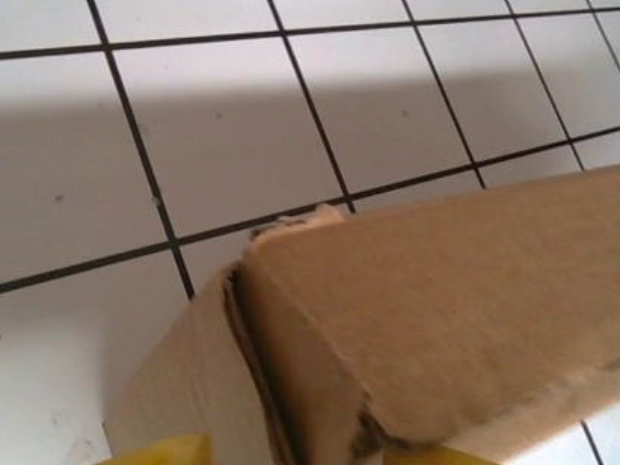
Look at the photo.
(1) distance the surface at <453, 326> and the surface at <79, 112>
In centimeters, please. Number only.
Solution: 21.8
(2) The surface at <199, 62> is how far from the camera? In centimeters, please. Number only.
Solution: 30.2
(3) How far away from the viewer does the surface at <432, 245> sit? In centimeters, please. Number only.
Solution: 11.9
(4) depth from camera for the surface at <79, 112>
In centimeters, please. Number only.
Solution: 26.4
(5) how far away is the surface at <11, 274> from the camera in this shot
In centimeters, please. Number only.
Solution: 23.1
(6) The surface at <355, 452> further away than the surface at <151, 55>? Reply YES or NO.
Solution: NO.
